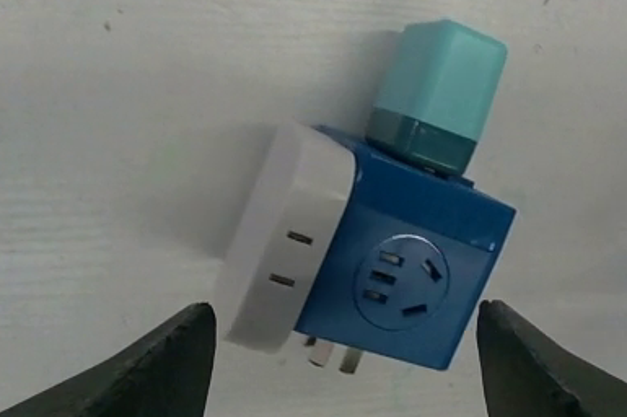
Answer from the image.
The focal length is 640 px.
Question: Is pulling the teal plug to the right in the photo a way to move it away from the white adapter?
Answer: Yes.

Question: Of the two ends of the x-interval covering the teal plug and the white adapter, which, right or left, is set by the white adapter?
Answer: Left.

